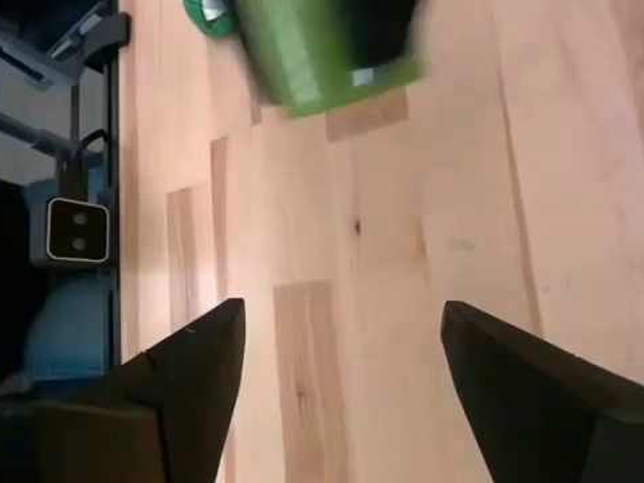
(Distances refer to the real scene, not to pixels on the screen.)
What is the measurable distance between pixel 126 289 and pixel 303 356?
0.523 ft

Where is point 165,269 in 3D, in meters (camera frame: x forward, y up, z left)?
(0.298, -0.019, 0.109)

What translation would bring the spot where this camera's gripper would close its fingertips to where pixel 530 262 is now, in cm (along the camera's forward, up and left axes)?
(7.6, 1.0, -8.1)

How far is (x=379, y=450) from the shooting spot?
0.210 m

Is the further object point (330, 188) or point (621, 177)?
point (330, 188)

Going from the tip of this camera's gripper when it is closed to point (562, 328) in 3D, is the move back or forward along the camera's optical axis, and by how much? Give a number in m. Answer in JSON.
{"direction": "forward", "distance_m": 0.068}

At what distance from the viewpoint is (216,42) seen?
0.294 meters

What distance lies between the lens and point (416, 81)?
0.219 m

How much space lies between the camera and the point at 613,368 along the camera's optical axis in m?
0.168

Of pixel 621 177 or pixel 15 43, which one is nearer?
pixel 621 177

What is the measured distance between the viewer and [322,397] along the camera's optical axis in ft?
0.747

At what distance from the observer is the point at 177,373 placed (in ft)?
0.220

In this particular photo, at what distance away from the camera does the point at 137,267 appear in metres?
0.313

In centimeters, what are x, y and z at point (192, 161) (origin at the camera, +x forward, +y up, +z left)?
(29.5, 5.4, 8.9)

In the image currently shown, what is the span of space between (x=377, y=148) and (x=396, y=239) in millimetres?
49

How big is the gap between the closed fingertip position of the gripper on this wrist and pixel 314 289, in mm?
128

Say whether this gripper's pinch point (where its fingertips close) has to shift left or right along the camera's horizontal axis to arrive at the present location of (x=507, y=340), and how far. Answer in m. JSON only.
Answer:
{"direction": "right", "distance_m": 0.030}

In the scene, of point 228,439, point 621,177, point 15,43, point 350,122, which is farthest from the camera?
point 15,43

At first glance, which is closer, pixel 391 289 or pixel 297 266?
pixel 391 289

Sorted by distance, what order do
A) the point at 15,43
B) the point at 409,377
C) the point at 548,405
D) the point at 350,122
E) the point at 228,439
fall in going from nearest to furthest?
the point at 548,405
the point at 409,377
the point at 350,122
the point at 228,439
the point at 15,43

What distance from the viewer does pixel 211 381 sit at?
7.9 cm

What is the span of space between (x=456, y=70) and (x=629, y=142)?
3.10 inches

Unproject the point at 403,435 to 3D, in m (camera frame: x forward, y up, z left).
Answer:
(0.205, -0.090, -0.038)

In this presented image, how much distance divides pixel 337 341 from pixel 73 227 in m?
0.204

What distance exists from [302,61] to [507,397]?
0.227 feet

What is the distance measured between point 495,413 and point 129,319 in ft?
0.946

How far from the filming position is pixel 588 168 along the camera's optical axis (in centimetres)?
17.9
